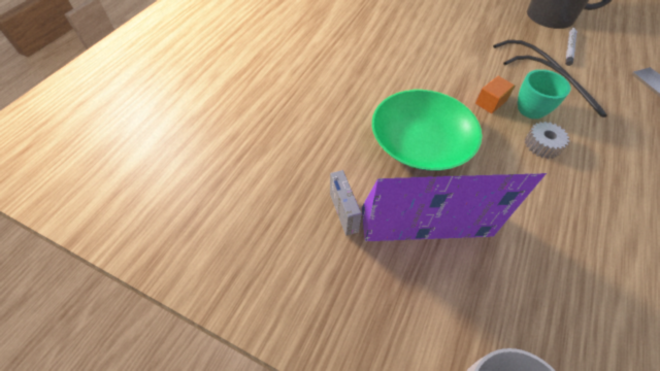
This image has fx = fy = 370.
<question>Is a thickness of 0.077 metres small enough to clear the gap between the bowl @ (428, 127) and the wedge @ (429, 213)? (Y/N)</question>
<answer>N</answer>
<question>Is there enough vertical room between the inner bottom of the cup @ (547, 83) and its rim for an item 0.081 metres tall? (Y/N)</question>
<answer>N</answer>
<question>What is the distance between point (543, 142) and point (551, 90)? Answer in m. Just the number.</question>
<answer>0.094</answer>
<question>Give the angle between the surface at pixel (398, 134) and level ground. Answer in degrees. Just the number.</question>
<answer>3</answer>
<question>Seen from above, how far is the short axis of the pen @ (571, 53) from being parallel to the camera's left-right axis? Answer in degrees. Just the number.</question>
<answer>23</answer>
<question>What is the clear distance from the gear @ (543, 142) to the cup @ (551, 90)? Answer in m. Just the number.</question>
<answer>0.016</answer>
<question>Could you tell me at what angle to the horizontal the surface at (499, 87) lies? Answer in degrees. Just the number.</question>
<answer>0</answer>
